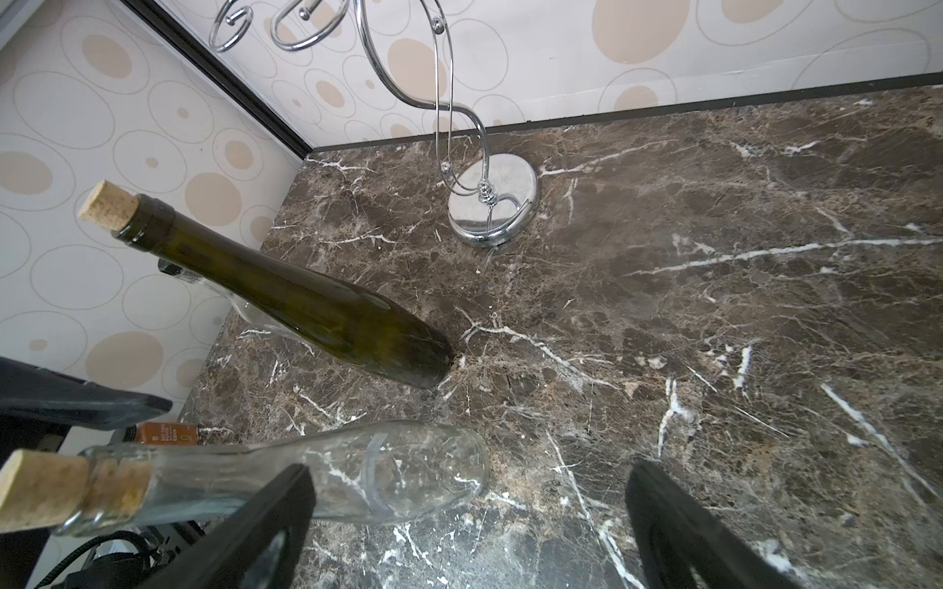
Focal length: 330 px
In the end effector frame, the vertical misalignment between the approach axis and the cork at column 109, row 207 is 0.049 m up.
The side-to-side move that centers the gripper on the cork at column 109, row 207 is 0.187 m to the left.
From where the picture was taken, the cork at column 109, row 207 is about 0.170 m away.
